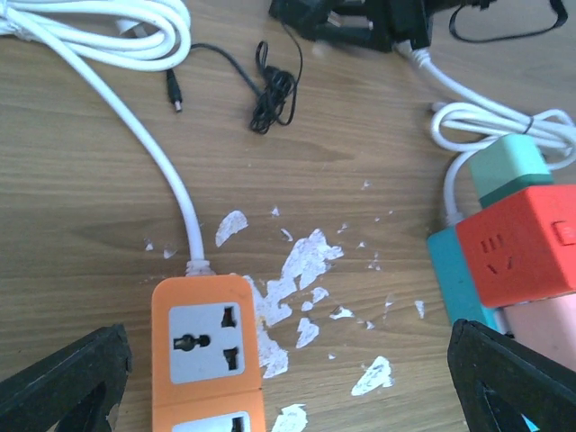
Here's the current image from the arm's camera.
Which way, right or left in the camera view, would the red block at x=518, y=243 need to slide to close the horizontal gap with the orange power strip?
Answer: Left
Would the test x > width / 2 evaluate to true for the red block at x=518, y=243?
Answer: Yes
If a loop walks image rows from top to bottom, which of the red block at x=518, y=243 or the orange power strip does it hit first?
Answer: The red block
